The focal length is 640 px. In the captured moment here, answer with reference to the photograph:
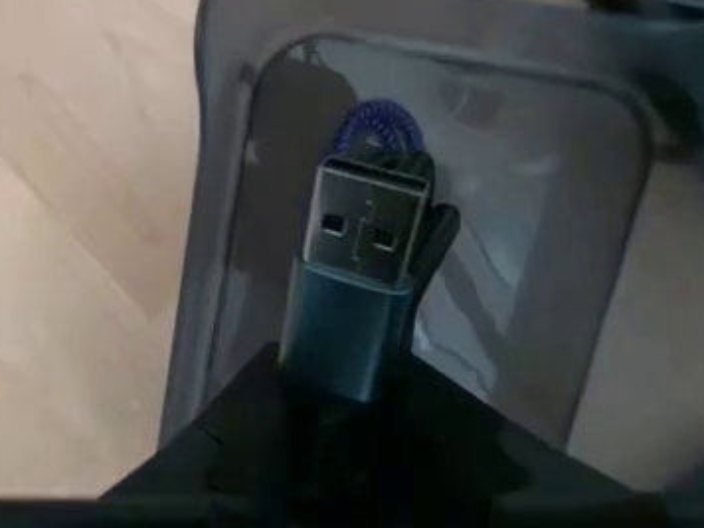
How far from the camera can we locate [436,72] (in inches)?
7.02

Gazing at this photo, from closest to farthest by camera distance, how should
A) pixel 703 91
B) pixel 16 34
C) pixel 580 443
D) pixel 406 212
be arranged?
pixel 406 212
pixel 16 34
pixel 703 91
pixel 580 443

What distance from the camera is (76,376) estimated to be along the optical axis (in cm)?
19.1

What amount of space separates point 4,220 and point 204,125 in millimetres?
66

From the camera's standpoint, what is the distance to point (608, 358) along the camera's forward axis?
20.5cm

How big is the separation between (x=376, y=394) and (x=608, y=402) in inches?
5.63

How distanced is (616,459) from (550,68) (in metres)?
0.121

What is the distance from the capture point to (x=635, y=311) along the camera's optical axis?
203 millimetres

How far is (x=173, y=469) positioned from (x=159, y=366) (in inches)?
5.53

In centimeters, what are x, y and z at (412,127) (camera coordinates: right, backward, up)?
(1.6, -18.1, 3.8)

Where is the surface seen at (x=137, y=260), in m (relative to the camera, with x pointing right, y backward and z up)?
(-0.065, -0.185, 0.001)

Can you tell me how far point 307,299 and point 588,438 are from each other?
15.5 cm

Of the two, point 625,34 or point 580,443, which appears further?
point 580,443

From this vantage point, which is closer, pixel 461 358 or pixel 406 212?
pixel 406 212

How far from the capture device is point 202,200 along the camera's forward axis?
0.183 meters

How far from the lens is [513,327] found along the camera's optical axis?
0.200 metres

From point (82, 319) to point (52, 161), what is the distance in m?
0.049

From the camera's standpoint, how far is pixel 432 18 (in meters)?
0.176

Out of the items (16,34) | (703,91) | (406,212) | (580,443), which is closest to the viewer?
(406,212)

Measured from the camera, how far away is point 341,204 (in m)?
0.086

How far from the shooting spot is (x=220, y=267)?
0.617 feet

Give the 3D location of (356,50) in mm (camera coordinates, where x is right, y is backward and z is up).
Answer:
(1, -176, 58)

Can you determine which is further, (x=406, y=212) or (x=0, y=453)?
(x=0, y=453)
